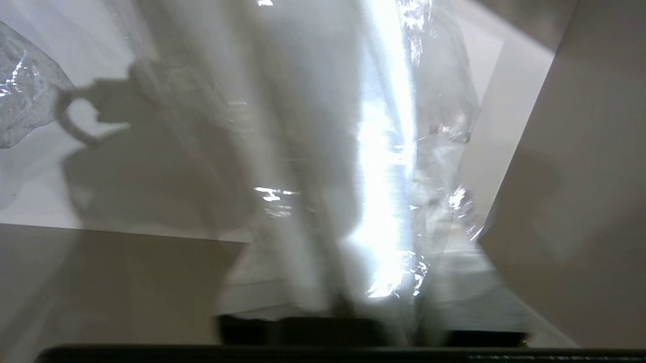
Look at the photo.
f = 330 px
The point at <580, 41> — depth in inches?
about 9.6 in
